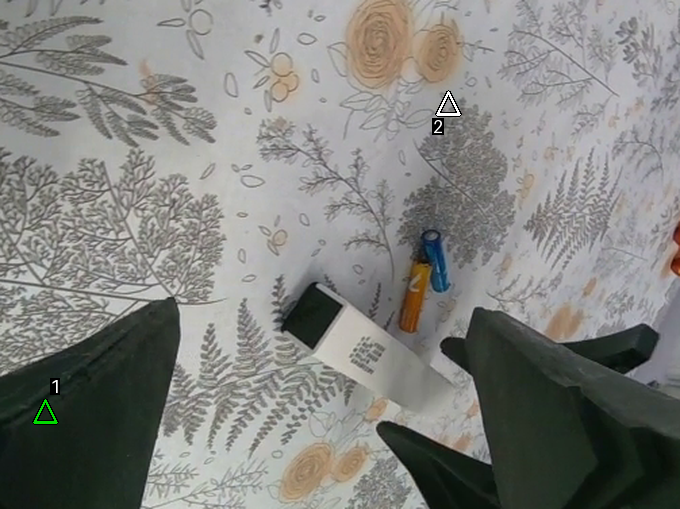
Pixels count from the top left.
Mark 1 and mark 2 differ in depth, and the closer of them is mark 1.
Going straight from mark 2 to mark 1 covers 25.1 centimeters.
